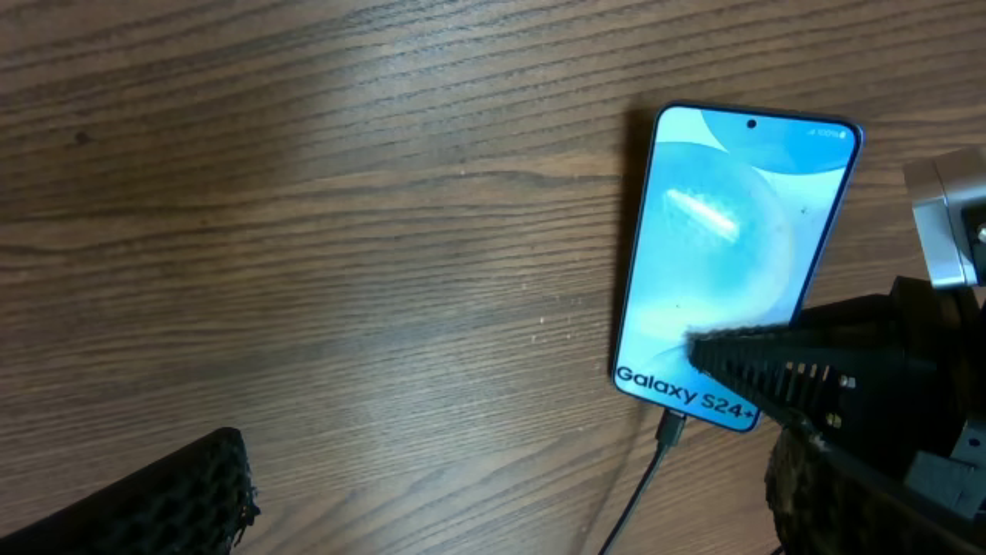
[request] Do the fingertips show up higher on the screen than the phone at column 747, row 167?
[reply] no
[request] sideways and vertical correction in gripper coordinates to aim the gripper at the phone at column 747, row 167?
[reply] right: 4.1 inches; up: 0.9 inches
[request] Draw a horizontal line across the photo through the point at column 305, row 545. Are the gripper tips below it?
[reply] no
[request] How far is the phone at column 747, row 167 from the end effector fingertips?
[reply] 6.8 inches
